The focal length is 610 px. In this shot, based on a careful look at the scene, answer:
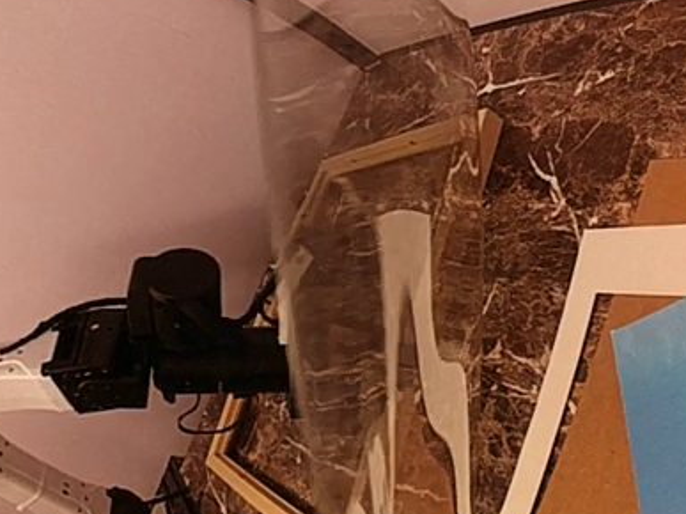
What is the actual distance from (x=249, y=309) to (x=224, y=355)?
432 mm

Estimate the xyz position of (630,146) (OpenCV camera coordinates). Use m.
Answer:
(0.218, -0.085, 0.422)

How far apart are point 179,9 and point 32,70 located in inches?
9.42

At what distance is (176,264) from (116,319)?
8.4cm

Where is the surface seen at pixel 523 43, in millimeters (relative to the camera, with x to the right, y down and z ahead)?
(189, -227, 596)

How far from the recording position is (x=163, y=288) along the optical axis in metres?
0.421

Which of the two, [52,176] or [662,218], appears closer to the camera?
[662,218]

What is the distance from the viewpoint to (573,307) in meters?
0.408

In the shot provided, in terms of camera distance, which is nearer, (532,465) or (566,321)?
(532,465)

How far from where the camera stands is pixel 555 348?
40.7 cm

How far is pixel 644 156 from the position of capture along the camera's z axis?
1.337 feet

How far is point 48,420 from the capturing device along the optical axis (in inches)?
32.36

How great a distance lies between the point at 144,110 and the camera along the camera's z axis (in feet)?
2.780

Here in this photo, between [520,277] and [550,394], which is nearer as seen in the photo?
[550,394]

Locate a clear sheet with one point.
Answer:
(383,330)

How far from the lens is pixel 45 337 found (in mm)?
472

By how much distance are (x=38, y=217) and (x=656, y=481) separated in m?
0.812

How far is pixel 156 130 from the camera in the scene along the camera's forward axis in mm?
859
